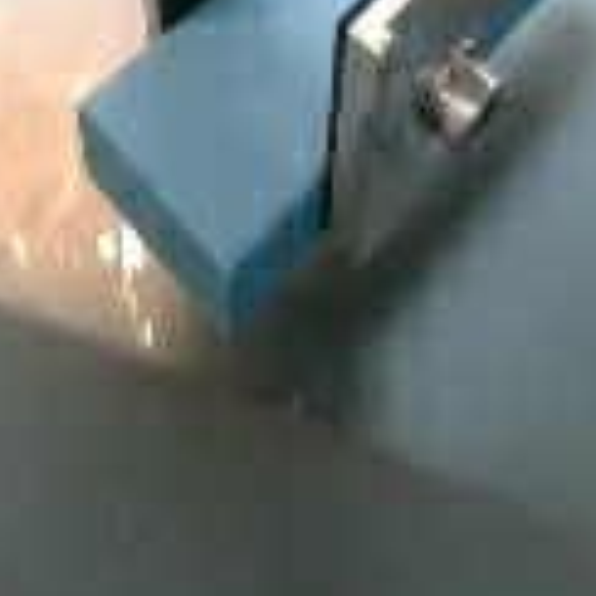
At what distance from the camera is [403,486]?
0.135 meters

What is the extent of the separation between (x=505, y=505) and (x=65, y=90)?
0.129 m

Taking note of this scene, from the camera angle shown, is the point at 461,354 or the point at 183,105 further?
the point at 461,354

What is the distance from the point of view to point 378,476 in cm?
13.6

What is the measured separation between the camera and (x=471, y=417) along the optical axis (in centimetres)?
15.9

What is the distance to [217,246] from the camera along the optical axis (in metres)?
0.126

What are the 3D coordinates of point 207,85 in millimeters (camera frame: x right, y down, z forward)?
(-17, -30, 141)

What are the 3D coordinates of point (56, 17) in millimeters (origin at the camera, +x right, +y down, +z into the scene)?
(-67, -59, 205)

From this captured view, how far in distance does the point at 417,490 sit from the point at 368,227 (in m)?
0.036

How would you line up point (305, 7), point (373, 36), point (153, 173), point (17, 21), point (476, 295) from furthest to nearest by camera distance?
1. point (17, 21)
2. point (476, 295)
3. point (305, 7)
4. point (153, 173)
5. point (373, 36)

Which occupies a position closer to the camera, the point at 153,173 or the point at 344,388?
the point at 153,173

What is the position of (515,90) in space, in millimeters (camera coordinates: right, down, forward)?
(57, -41, 204)

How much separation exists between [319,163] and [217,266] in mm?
24

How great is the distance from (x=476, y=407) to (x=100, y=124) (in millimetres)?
86

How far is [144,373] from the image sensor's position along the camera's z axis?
141 millimetres

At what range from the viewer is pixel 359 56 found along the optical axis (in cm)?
11.3

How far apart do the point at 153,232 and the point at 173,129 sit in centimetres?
1.5

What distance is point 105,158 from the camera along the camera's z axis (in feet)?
0.462

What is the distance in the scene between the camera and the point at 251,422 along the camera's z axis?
0.139m

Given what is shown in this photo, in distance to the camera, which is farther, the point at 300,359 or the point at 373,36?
the point at 300,359

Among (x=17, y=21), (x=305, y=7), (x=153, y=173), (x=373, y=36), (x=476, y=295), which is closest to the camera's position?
(x=373, y=36)

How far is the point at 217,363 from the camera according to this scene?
0.524ft
